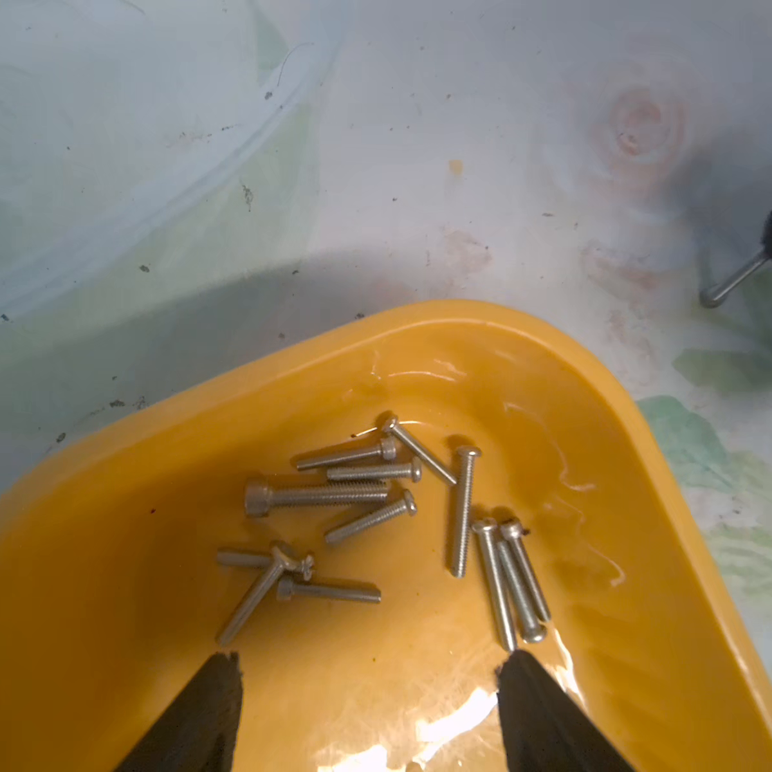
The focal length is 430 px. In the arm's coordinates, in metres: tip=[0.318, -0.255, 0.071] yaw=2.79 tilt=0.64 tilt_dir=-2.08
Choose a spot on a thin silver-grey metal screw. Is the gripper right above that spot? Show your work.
Thin silver-grey metal screw: pixel (405, 505)
Going straight down, the gripper lands at: (350, 599)
Gap right in the picture ~ 0.019 m
Gap up in the picture ~ 0.028 m
Picture right, in the arm's axes = (cos(yaw), sin(yaw)) = (cos(2.79), sin(2.79)) = (-0.939, 0.344)
Picture up, in the arm's axes = (-sin(yaw), cos(yaw)) = (-0.344, -0.939)
Move = gap right * picture right + gap up * picture up = 0.019 * (-0.939, 0.344) + 0.028 * (-0.344, -0.939) = (-0.027, -0.020) m
Goal = tip + move = (0.318, -0.255) + (-0.027, -0.020) = (0.291, -0.275) m
Distance to move = sqrt((-0.027)**2 + (-0.020)**2) = 0.034 m
Lined up (within 0.02 m)? 0.034 >= 0.02, so no
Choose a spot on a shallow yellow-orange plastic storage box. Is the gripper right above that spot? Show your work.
Shallow yellow-orange plastic storage box: pixel (36, 655)
Going straight down, the gripper lands at: (350, 599)
Gap right in the picture ~ -0.078 m
Gap up in the picture ~ -0.002 m
Picture right, in the arm's axes = (cos(yaw), sin(yaw)) = (cos(2.79), sin(2.79)) = (-0.939, 0.344)
Picture up, in the arm's axes = (-sin(yaw), cos(yaw)) = (-0.344, -0.939)
Move = gap right * picture right + gap up * picture up = -0.078 * (-0.939, 0.344) + (-0.002) * (-0.344, -0.939) = (0.074, -0.025) m
Goal = tip + move = (0.318, -0.255) + (0.074, -0.025) = (0.392, -0.280) m
Distance to move = sqrt(0.074**2 + (-0.025)**2) = 0.078 m
Lined up (within 0.02 m)? 0.078 >= 0.02, so no
